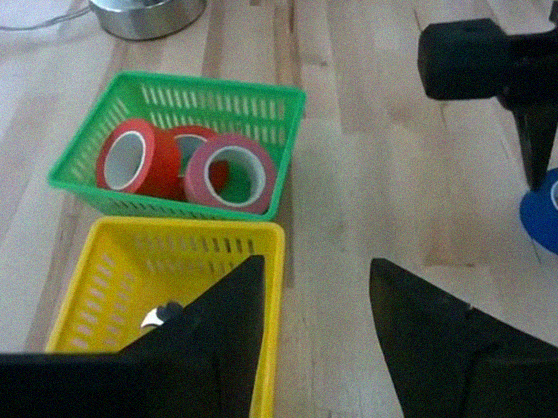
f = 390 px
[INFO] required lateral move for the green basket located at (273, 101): left
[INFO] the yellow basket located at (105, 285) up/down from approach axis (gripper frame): down 6.8 cm
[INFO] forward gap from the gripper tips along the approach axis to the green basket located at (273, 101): 19.8 cm
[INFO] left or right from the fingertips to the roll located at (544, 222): right
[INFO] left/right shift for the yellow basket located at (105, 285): left 11.6 cm
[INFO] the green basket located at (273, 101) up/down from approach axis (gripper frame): up 3.0 cm
